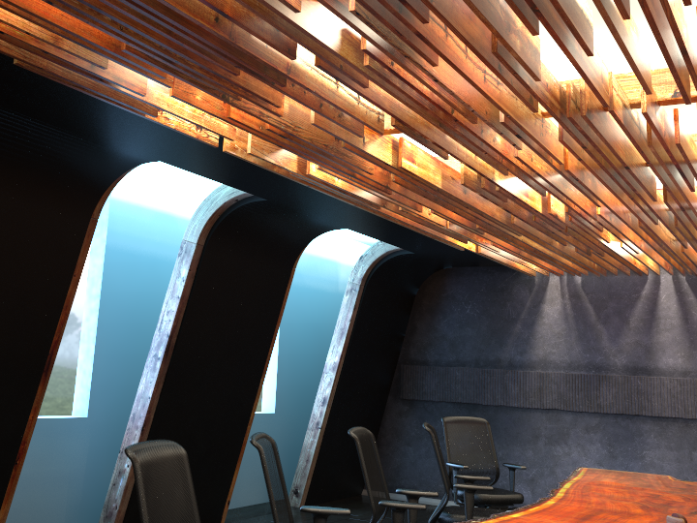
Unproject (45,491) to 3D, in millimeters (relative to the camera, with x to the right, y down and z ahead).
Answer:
(-2670, 2016, 7602)

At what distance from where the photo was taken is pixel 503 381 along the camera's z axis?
443 inches

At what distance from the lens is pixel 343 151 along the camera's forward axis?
541 centimetres

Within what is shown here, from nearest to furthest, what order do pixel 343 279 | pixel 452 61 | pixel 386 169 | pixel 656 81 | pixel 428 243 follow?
pixel 452 61, pixel 656 81, pixel 386 169, pixel 428 243, pixel 343 279

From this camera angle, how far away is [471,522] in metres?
4.96

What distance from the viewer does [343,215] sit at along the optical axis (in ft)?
26.5

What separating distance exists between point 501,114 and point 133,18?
6.85 ft

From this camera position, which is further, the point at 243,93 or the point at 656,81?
the point at 656,81

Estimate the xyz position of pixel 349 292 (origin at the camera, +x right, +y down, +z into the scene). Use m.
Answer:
(0.01, 0.38, 10.60)

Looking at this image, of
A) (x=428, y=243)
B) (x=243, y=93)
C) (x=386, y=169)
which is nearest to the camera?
(x=243, y=93)

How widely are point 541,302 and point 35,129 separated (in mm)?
7474

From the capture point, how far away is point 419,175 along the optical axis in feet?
19.1

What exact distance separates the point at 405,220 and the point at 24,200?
3327 millimetres

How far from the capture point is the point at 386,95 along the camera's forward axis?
4.36m

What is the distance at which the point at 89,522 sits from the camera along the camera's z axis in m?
8.08

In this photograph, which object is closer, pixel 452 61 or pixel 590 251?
pixel 452 61

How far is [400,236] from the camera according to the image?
9.18 meters

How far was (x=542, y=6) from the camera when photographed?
3.13m

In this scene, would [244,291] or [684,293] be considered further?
[684,293]

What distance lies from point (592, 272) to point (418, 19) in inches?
304

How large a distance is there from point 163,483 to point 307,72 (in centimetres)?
202

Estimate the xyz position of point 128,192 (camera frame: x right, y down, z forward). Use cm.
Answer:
(-225, -70, 855)

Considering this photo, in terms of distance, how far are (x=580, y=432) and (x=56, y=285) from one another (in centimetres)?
694
